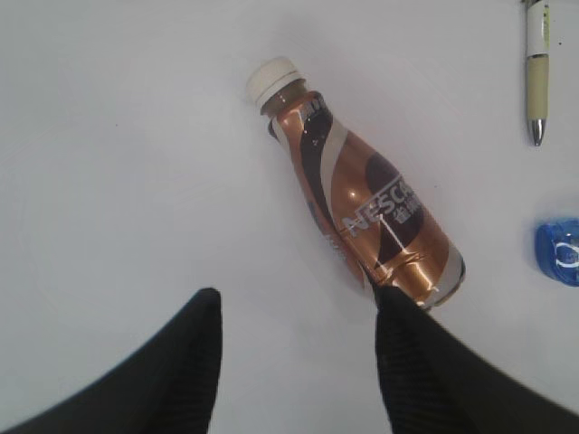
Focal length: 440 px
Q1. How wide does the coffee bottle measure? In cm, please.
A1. 5.2 centimeters

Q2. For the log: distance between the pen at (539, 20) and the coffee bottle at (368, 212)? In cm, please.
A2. 16.3 centimeters

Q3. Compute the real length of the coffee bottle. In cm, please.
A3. 16.3 centimeters

